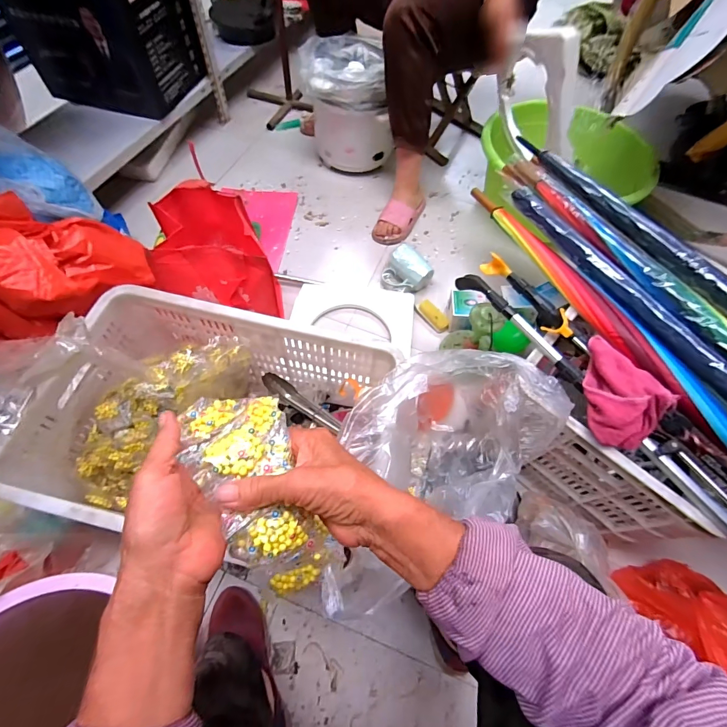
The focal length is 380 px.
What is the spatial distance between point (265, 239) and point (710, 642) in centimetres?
121.7

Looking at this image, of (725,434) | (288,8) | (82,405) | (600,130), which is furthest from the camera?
(288,8)

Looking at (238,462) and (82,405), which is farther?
(82,405)

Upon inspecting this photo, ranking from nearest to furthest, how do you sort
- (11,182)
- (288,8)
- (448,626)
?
1. (448,626)
2. (11,182)
3. (288,8)

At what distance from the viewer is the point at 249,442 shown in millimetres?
290

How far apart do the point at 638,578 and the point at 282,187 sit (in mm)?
1344

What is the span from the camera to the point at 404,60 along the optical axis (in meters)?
0.877

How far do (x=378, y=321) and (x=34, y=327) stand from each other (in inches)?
29.61

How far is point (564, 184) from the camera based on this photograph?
75.0cm

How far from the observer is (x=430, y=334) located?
975 millimetres

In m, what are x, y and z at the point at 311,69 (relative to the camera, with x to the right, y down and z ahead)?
(-0.137, -0.779, 1.000)

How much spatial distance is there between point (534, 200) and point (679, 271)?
290mm

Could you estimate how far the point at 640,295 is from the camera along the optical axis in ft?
2.130

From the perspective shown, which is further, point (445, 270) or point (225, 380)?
point (445, 270)

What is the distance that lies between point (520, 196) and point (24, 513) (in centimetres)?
106.3

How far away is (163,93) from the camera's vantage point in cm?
109.9

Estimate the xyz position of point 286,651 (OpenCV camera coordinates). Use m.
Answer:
(-0.130, 0.482, 0.632)

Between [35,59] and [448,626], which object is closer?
[448,626]

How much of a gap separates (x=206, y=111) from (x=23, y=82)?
0.565 metres

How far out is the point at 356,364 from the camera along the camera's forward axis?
68.0 centimetres

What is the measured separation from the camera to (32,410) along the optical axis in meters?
0.558

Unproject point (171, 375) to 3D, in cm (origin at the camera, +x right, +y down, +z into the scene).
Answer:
(-33.0, 2.0, 64.6)

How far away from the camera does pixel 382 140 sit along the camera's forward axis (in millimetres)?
1178
